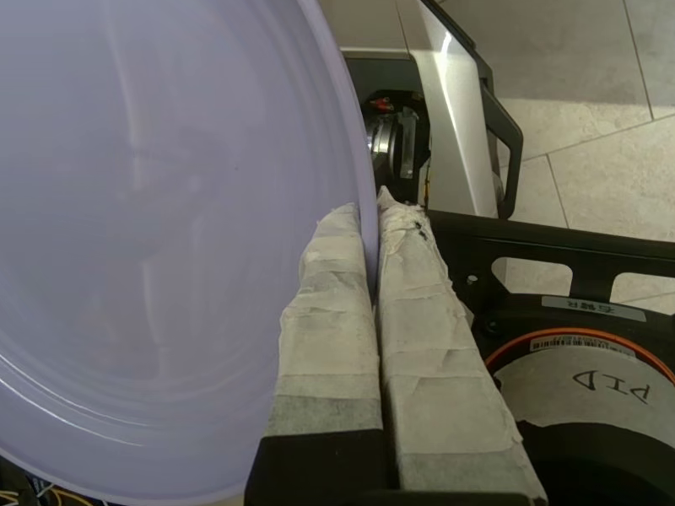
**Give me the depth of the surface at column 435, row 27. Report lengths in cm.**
78.7 cm

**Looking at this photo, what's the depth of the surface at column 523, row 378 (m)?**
0.208 m

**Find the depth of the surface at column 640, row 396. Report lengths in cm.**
19.4 cm

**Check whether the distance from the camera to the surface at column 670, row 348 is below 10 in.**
Yes

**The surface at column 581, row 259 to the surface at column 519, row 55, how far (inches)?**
34.0 in

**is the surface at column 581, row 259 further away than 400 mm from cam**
No

